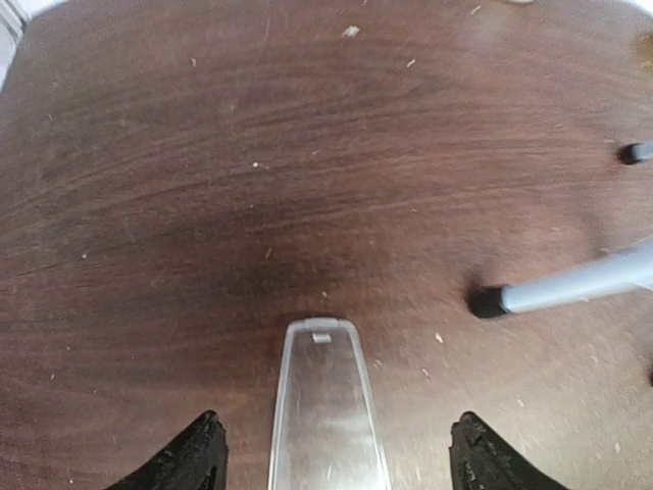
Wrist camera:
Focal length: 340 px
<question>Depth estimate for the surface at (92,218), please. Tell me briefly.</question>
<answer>Maybe 19.2 cm.</answer>
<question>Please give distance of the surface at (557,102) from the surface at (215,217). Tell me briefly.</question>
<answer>Straight line: 29.4 cm.</answer>
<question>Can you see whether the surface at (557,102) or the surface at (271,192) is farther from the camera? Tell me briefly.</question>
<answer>The surface at (557,102) is deeper.</answer>
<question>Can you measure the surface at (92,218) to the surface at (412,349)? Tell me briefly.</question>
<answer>About 22.3 cm apart.</answer>
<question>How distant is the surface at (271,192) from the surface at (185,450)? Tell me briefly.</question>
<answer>Looks like 15.9 cm.</answer>
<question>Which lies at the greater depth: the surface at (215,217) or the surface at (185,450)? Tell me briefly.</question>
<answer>That's the surface at (215,217).</answer>
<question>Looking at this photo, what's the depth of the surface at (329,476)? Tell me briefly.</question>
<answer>About 17.0 cm.</answer>
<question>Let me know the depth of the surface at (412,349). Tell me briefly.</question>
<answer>It's roughly 18.9 cm from the lens.</answer>
